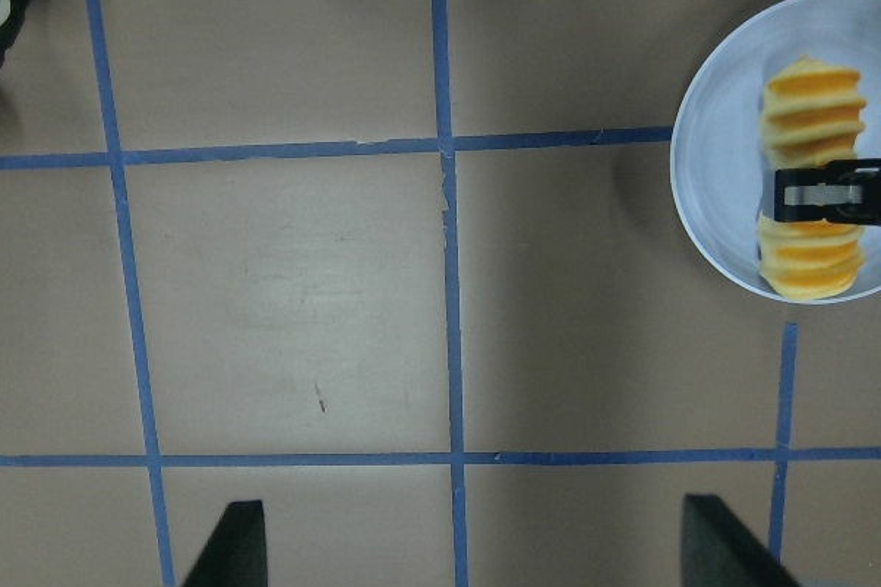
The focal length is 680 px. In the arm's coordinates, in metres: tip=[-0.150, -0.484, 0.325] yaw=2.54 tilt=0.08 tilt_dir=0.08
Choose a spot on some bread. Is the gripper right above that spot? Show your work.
Bread: pixel (811, 97)
Spot straight below the gripper: (466, 271)
Offset right in the image: about 0.210 m
Offset up in the image: about 0.113 m
Image right, in the arm's axes = (cos(yaw), sin(yaw)) = (cos(2.54), sin(2.54)) = (-0.824, 0.566)
Image up, in the arm's axes = (-sin(yaw), cos(yaw)) = (-0.566, -0.824)
Move = offset right * image right + offset up * image up = 0.210 * (-0.824, 0.566) + 0.113 * (-0.566, -0.824) = (-0.237, 0.026) m
Goal = tip + move = (-0.150, -0.484) + (-0.237, 0.026) = (-0.387, -0.458) m
Length of the move = sqrt((-0.237)^2 + 0.026^2) = 0.238 m
Lined up (within 0.02 m)? 0.238 >= 0.02, so no
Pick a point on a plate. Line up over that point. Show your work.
Plate: pixel (713, 161)
Spot straight below the gripper: (466, 271)
Offset right in the image: about 0.167 m
Offset up in the image: about 0.075 m
Image right, in the arm's axes = (cos(yaw), sin(yaw)) = (cos(2.54), sin(2.54)) = (-0.824, 0.566)
Image up, in the arm's axes = (-sin(yaw), cos(yaw)) = (-0.566, -0.824)
Move = offset right * image right + offset up * image up = 0.167 * (-0.824, 0.566) + 0.075 * (-0.566, -0.824) = (-0.180, 0.033) m
Goal = tip + move = (-0.150, -0.484) + (-0.180, 0.033) = (-0.330, -0.451) m
Length of the move = sqrt((-0.180)^2 + 0.033^2) = 0.183 m
Lined up to begin with (within 0.02 m)? 0.183 >= 0.02, so no
